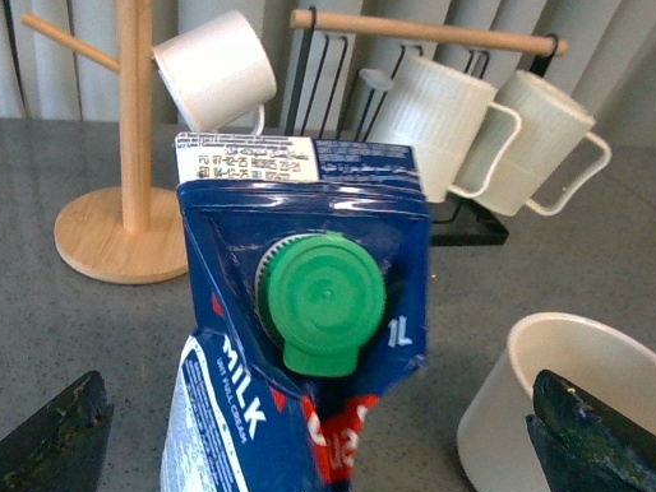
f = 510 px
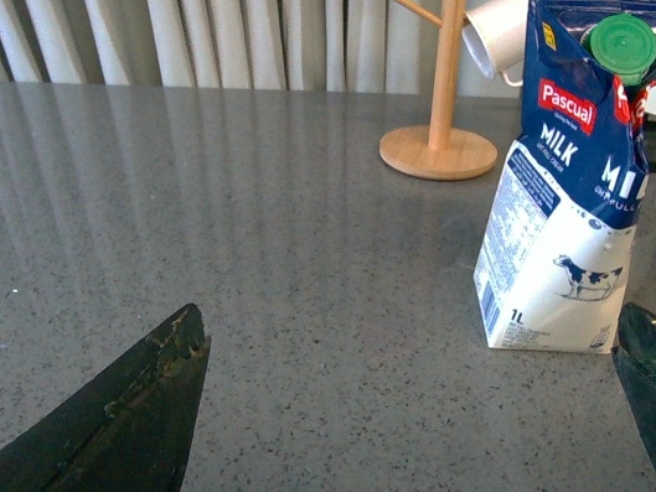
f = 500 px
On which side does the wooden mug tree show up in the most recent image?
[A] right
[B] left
A
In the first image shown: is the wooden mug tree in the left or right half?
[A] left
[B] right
A
